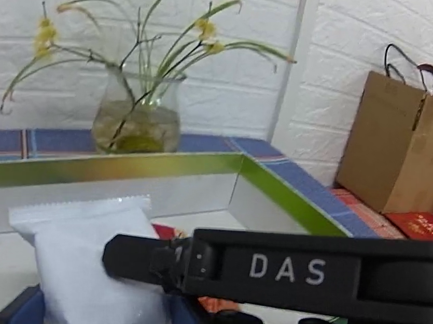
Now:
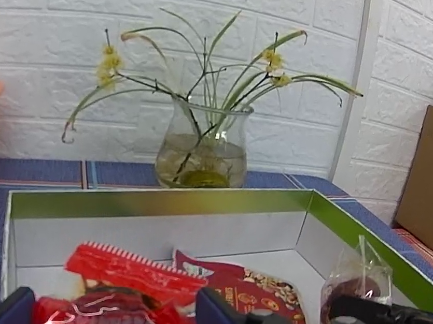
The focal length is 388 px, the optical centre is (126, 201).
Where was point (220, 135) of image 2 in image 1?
[153, 101]
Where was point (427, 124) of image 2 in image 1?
[368, 89]
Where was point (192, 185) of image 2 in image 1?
[127, 150]
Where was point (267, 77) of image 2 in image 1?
[200, 45]
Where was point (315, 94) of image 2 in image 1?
[252, 60]
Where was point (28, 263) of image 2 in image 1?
out of view
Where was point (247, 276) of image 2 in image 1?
[176, 236]
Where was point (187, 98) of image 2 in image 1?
[121, 66]
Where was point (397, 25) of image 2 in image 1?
out of view
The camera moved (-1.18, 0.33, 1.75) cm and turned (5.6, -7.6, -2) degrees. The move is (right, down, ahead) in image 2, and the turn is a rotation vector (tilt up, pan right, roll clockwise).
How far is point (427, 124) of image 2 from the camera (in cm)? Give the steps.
Match in image 1: (368, 89)
Lens distortion: too large to triangulate
Estimated depth ≈ 56.9 cm
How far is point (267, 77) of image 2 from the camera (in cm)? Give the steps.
Match in image 1: (200, 45)
Lens distortion: too large to triangulate
Estimated depth ≈ 39.6 cm
